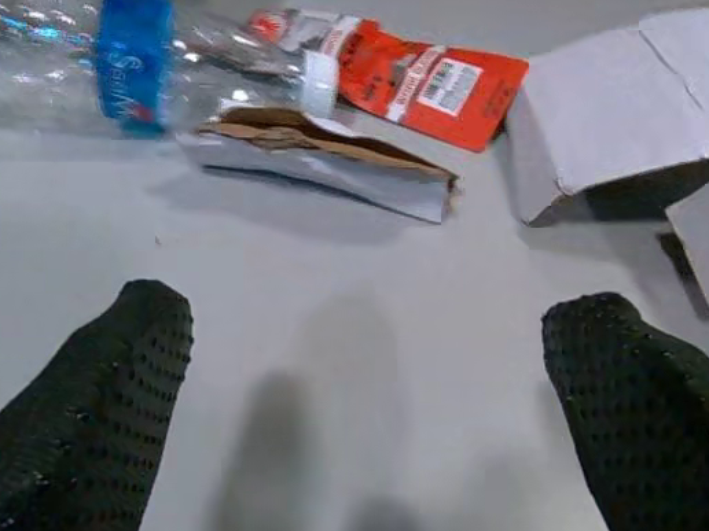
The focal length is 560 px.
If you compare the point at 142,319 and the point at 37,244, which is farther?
the point at 37,244

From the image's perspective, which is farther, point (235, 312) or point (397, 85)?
point (397, 85)

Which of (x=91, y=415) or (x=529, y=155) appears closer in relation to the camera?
(x=91, y=415)

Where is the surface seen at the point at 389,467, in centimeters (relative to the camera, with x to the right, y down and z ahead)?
(0.8, 4.7, 12.8)

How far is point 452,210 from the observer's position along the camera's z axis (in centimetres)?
19.8

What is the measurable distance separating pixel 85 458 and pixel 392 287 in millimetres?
117

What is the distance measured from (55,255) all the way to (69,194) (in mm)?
31

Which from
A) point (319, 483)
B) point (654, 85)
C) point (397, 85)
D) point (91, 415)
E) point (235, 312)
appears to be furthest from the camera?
point (397, 85)

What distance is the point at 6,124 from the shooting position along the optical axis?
212 millimetres

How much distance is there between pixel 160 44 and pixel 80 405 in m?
0.168

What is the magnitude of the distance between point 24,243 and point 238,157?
74 mm

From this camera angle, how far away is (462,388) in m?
0.145

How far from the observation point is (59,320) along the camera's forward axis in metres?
0.148

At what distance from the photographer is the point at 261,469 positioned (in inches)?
4.91

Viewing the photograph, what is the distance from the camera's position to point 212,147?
0.189m

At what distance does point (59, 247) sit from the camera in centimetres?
16.8

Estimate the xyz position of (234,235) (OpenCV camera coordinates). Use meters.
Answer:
(-0.040, -0.010, 0.180)

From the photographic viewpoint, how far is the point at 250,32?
22.2 cm

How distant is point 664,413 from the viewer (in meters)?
0.071

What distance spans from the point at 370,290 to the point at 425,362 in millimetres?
29

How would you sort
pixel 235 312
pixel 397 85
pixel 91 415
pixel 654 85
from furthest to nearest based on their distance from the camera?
pixel 397 85, pixel 654 85, pixel 235 312, pixel 91 415

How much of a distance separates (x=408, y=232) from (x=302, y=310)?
50 millimetres

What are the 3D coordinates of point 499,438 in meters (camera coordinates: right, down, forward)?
(0.035, 0.042, 0.135)
